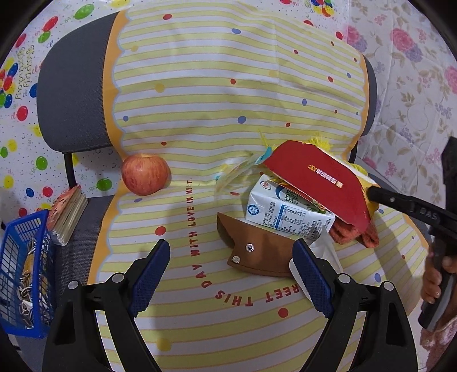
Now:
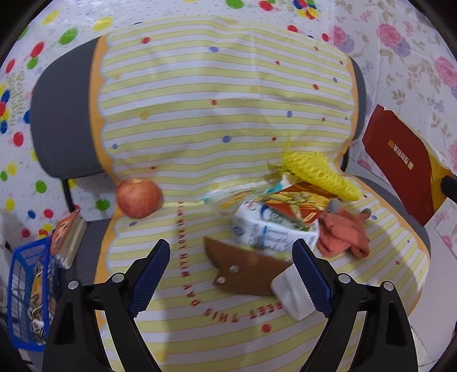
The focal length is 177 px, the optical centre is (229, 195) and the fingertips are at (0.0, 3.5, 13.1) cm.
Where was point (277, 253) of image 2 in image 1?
[292, 235]
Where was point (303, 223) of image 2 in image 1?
[318, 206]
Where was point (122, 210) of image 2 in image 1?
[127, 186]
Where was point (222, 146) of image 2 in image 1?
[237, 126]
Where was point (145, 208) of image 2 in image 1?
[152, 185]
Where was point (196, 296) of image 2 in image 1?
[207, 277]
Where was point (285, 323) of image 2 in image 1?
[303, 307]
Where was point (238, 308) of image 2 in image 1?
[253, 290]
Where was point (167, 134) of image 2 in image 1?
[182, 108]
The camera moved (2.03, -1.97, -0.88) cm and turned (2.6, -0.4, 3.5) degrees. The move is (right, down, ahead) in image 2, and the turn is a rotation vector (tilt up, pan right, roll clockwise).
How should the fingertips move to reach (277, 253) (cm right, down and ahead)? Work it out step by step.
Same point in image 1: (292, 235)
Lens distortion: small
With the camera's turn undone = (292, 235) rotated by (-2.6, 0.4, -3.5) degrees = (297, 240)
Shift in x = 297 - 277 = 20 px
Pixels from centre = 297 - 229 = 68 px
Depth = (focal length * move right - pixels from centre * move ahead) / shift = (177 * 2.03 - 68 * (-0.88)) / 20 = (359.31 - (-59.84)) / 20 = 419.15 / 20 = 21.0 cm
Right of the camera: about 6.0 cm
Down from the camera: about 7.4 cm
Offset = (right, down, depth) - fingertips = (6.0, 7.4, 21.0) - (0.0, 3.5, 13.1) = (6.0, 3.9, 7.9) cm
If I closed now, would that point be between the fingertips? no
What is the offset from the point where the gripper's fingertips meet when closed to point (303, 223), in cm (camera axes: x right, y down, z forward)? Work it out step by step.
Same point in image 1: (318, 206)
Lens distortion: too large to triangulate
Estimated depth: about 19.5 cm
Right of the camera: about 8.7 cm
Down from the camera: about 3.3 cm
Offset = (right, down, depth) - fingertips = (8.7, 3.3, 19.5) - (0.0, 3.5, 13.1) = (8.7, -0.2, 6.4) cm
If I closed now, would that point be between the fingertips? no
